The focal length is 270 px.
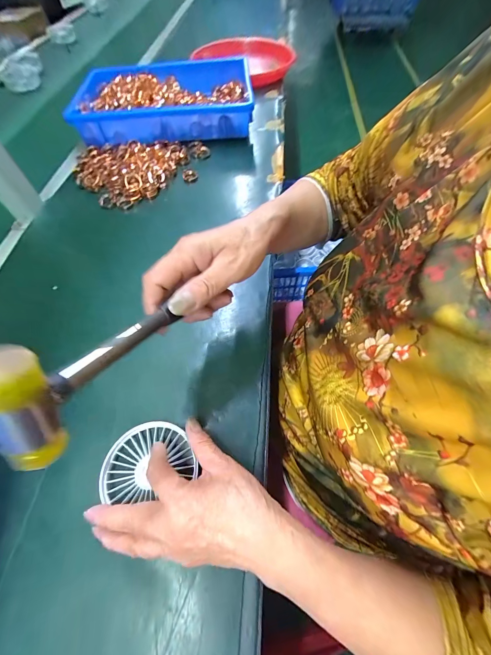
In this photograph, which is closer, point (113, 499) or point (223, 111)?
point (113, 499)

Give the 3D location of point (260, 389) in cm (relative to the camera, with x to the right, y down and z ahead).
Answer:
(1.7, 7.0, 30.3)

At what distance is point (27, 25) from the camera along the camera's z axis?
0.907 metres

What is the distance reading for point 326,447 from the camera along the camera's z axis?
0.226 meters

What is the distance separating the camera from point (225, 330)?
0.338 m

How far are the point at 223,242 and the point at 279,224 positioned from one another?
0.072 meters

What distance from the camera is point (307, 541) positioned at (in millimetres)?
197

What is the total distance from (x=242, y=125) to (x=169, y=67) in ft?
0.807

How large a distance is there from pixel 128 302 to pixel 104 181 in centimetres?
21.8

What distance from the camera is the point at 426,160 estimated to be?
0.622 feet

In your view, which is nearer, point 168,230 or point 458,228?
point 458,228

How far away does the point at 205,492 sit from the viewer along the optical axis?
0.205 metres

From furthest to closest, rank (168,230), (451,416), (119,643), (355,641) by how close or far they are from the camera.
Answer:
(168,230)
(119,643)
(355,641)
(451,416)

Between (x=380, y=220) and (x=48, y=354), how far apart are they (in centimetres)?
52.4

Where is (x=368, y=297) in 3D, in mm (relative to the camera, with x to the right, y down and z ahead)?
(97, -24, 213)

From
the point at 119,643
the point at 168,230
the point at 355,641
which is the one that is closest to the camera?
the point at 355,641

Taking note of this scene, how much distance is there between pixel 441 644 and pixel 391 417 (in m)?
0.161

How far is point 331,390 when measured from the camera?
22.7 cm

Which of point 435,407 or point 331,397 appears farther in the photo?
point 331,397

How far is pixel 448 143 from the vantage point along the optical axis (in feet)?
0.580

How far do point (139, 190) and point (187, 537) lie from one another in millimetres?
492

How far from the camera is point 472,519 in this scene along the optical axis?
14.8 centimetres

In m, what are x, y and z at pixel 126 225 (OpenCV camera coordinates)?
(-0.206, -0.177, 0.465)
